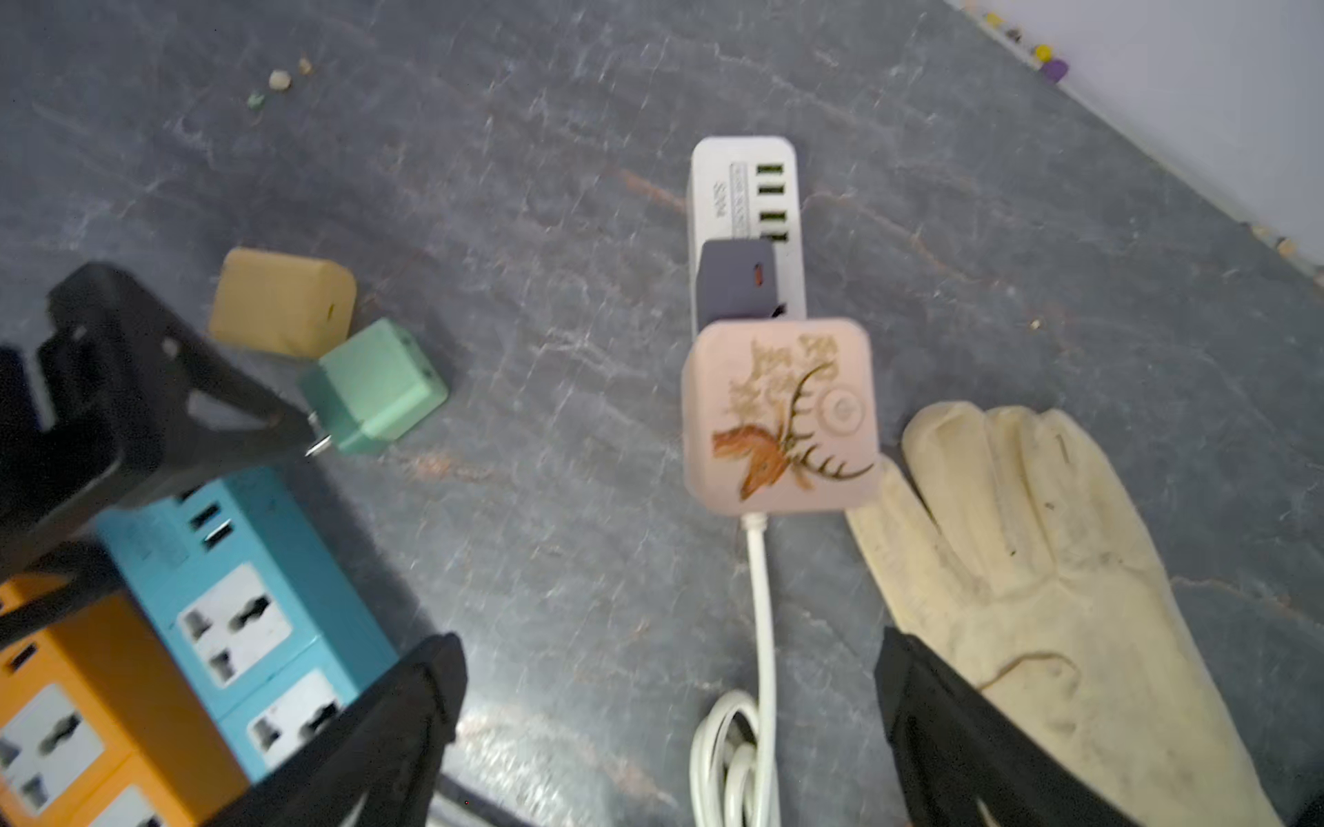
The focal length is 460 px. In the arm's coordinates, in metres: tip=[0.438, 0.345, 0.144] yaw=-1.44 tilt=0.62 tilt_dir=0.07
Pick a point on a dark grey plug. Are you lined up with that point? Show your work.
Dark grey plug: at (739, 282)
Spot straight below the gripper: (652, 564)
Error right in the image ≈ 0.030 m
Error up in the image ≈ 0.104 m
Image right, in the arm's axes = (cos(yaw), sin(yaw)) = (cos(-1.44), sin(-1.44)) = (0.130, -0.991)
Image up, in the arm's axes = (-sin(yaw), cos(yaw)) = (0.991, 0.130)
Move = error right × image right + error up × image up = 0.030 × (0.130, -0.991) + 0.104 × (0.991, 0.130) = (0.107, -0.016) m
Goal = tip + move = (0.438, 0.345) + (0.107, -0.016) = (0.545, 0.329) m
Length of the move = √(0.107² + (-0.016)²) = 0.108 m
Lined up (within 0.02 m)? 0.108 ≥ 0.02, so no
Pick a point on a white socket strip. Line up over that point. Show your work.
White socket strip: at (744, 193)
Spot straight below the gripper: (652, 564)
Error right in the image ≈ 0.040 m
Error up in the image ≈ 0.159 m
Image right, in the arm's axes = (cos(yaw), sin(yaw)) = (cos(-1.44), sin(-1.44)) = (0.130, -0.991)
Image up, in the arm's axes = (-sin(yaw), cos(yaw)) = (0.991, 0.130)
Move = error right × image right + error up × image up = 0.040 × (0.130, -0.991) + 0.159 × (0.991, 0.130) = (0.163, -0.019) m
Goal = tip + move = (0.438, 0.345) + (0.163, -0.019) = (0.601, 0.326) m
Length of the move = √(0.163² + (-0.019)²) = 0.164 m
Lined up to begin with (within 0.02 m)? 0.164 ≥ 0.02, so no
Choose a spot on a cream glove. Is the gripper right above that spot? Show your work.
Cream glove: at (1060, 574)
Spot straight below the gripper: (652, 564)
Error right in the image ≈ 0.193 m
Error up in the image ≈ -0.003 m
Image right, in the arm's axes = (cos(yaw), sin(yaw)) = (cos(-1.44), sin(-1.44)) = (0.130, -0.991)
Image up, in the arm's axes = (-sin(yaw), cos(yaw)) = (0.991, 0.130)
Move = error right × image right + error up × image up = 0.193 × (0.130, -0.991) + (-0.003) × (0.991, 0.130) = (0.022, -0.192) m
Goal = tip + move = (0.438, 0.345) + (0.022, -0.192) = (0.460, 0.153) m
Length of the move = √(0.022² + (-0.192)²) = 0.193 m
Lined up (within 0.02 m)? 0.193 ≥ 0.02, so no
